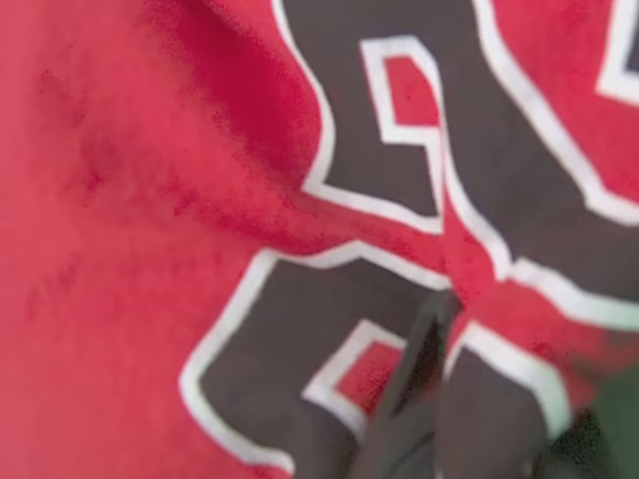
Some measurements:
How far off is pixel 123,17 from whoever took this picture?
5.0 in
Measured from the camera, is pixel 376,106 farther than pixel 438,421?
Yes
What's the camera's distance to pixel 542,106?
3.1 in
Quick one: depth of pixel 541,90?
3.1 in
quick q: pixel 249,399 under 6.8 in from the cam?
Yes
